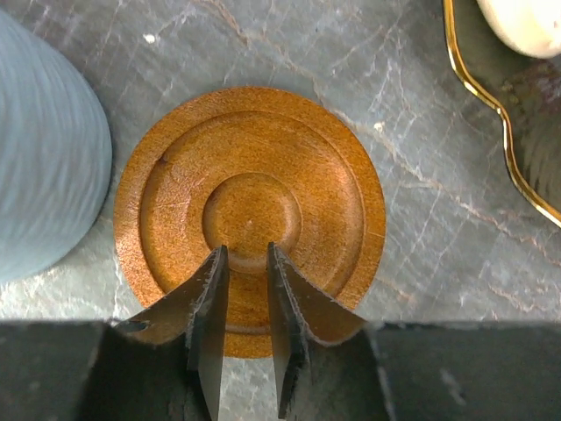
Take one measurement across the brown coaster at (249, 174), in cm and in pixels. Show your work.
Physical size ~ 10.9 cm
Edge pixels: (130, 284), (364, 151)
Apparent size = sqrt((364 - 130)**2 + (284 - 151)**2) = 269 px
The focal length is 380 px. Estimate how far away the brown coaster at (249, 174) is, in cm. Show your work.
Depth = focal length * physical size / apparent size = 380 * 10.9 / 269 = 15.4 cm
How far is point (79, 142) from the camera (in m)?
0.13
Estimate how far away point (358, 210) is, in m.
0.15
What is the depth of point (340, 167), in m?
0.16
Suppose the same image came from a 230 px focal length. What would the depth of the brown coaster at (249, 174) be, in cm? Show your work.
Depth = focal length * physical size / apparent size = 230 * 10.9 / 269 = 9.3 cm
